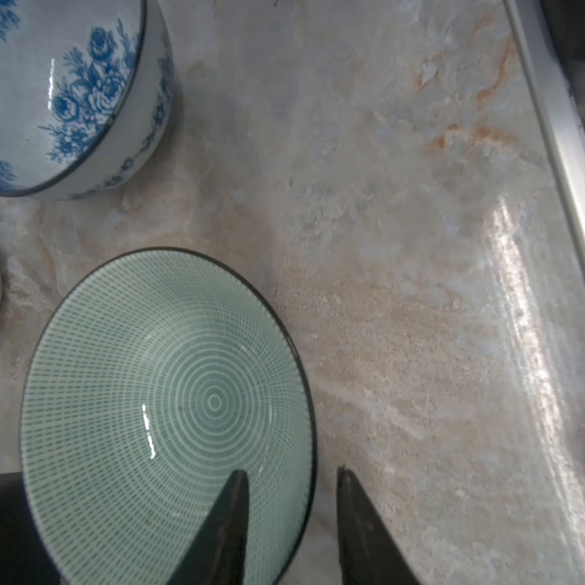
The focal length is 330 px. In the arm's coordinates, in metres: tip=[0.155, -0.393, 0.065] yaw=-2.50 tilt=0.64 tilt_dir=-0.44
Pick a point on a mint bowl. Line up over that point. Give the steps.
Mint bowl: at (166, 405)
Spot straight below the gripper: (295, 481)
Offset right in the picture ≈ -0.076 m
Offset up in the picture ≈ 0.008 m
Picture right, in the arm's axes = (cos(yaw), sin(yaw)) = (cos(-2.50), sin(-2.50)) = (-0.801, -0.598)
Picture up, in the arm's axes = (-sin(yaw), cos(yaw)) = (0.598, -0.801)
Move = offset right × picture right + offset up × picture up = -0.076 × (-0.801, -0.598) + 0.008 × (0.598, -0.801) = (0.066, 0.039) m
New position = tip + move = (0.155, -0.393) + (0.066, 0.039) = (0.221, -0.354) m
Distance to move = √(0.066² + 0.039²) = 0.077 m
Lined up before moving (within 0.02 m)? 0.077 ≥ 0.02, so no
